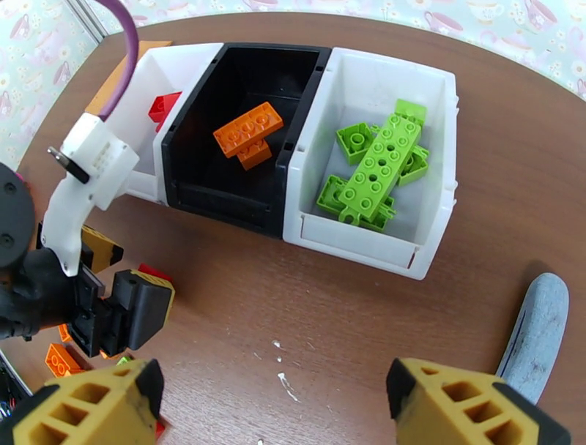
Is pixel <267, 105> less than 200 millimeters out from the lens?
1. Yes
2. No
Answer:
2
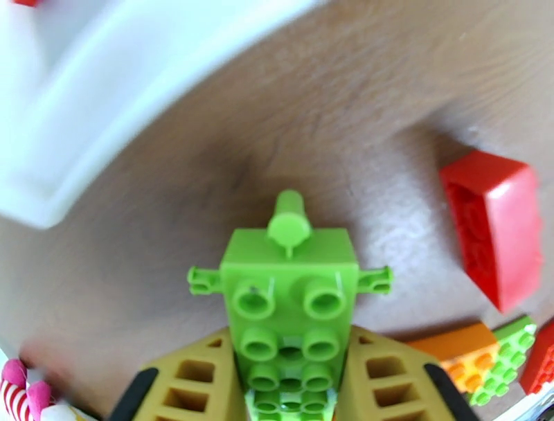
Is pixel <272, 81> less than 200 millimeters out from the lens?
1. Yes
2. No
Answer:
1
